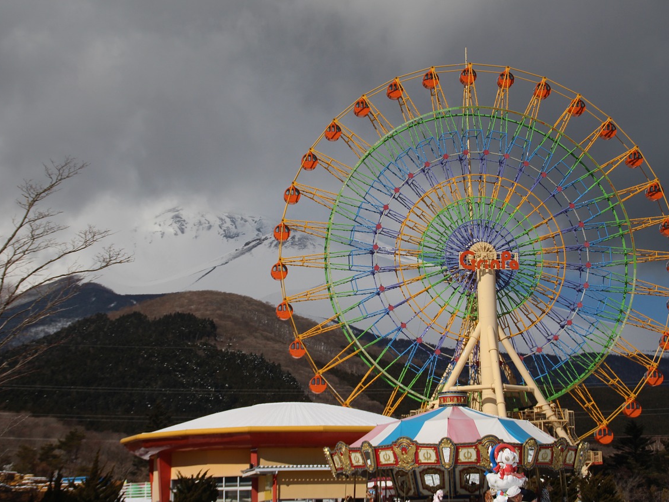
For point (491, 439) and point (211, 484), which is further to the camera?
point (211, 484)

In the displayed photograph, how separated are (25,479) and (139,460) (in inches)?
1359

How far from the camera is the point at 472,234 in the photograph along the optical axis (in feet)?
132

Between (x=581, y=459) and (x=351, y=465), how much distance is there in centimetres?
677

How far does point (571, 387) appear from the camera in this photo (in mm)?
39940

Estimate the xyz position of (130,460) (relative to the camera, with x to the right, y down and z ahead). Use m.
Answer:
(-18.53, 19.01, 78.13)

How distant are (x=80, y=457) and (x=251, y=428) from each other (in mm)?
49091

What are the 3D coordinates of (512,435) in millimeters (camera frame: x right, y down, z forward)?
(4816, 5007, 23359)

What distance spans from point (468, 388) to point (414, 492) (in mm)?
10152

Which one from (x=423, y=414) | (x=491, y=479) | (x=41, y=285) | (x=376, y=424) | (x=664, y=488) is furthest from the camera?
(x=664, y=488)

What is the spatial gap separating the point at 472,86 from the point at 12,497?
2762 cm

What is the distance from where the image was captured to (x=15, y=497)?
108ft

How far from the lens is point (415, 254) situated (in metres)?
40.1

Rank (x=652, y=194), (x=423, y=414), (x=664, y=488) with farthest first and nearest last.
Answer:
1. (x=664, y=488)
2. (x=652, y=194)
3. (x=423, y=414)

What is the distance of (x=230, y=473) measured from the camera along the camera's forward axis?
3374cm

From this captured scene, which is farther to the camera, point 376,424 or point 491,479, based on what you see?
point 376,424

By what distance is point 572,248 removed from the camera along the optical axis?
41.0m

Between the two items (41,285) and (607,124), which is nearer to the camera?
(41,285)

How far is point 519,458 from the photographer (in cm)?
2305

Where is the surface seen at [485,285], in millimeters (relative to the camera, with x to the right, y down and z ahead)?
(6803, 1561, 38771)

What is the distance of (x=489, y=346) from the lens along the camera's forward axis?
37.5 meters

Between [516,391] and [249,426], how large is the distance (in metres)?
12.0

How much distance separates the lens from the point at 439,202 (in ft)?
132
